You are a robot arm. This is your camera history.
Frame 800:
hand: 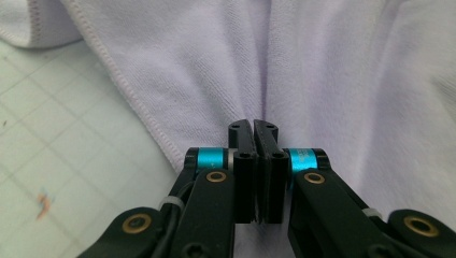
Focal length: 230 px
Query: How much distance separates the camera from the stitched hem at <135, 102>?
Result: 11.0 cm
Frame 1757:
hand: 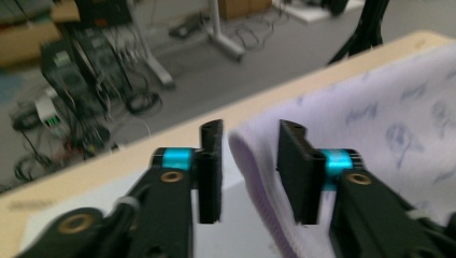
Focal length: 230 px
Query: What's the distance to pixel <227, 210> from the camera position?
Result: 27.9 cm
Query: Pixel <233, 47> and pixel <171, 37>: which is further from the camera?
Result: pixel <171, 37>
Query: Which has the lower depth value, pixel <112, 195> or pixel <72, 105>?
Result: pixel <112, 195>
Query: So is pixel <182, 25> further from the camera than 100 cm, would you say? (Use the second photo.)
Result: yes
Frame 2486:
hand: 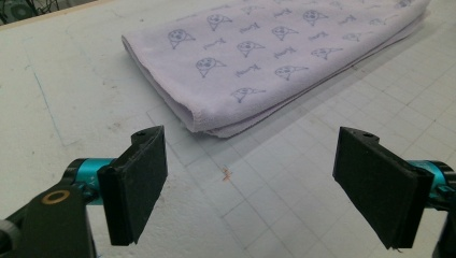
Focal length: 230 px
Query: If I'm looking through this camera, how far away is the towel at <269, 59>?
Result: 24.3 cm
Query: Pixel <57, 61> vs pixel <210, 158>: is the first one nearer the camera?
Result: no
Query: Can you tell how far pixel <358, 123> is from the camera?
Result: 20.4 cm
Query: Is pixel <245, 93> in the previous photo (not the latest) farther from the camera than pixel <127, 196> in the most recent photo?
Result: yes
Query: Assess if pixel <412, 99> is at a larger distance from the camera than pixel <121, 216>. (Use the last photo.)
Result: yes
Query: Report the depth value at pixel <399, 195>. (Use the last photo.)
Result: 6.7 cm
